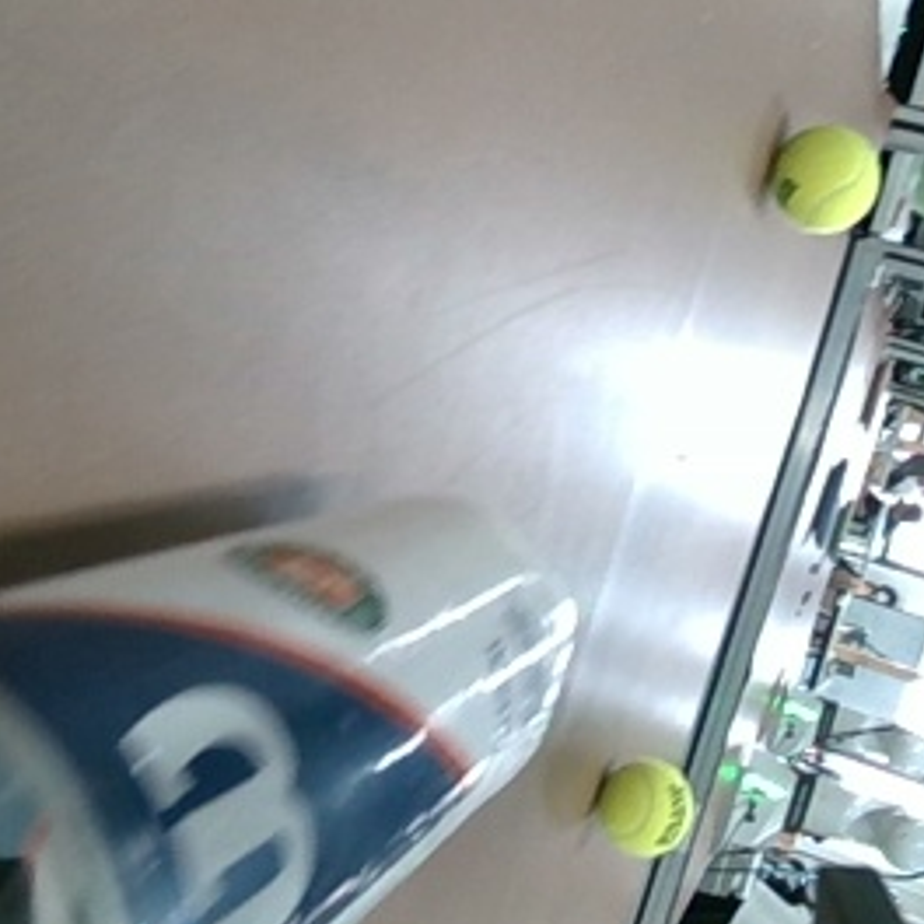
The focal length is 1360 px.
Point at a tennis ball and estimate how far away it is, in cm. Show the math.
Position in the image: (827, 173)
Opposite edges: (789, 215), (865, 138)
Span in pixels = √((865 - 789)² + (215 - 138)²) = 108 px
Real span ≈ 6.8 cm
Depth = focal length · real span / span in pixels = 1360 · 6.8 / 108 = 85.6 cm
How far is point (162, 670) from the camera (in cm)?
18.9
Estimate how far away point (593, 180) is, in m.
0.501
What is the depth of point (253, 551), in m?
0.240
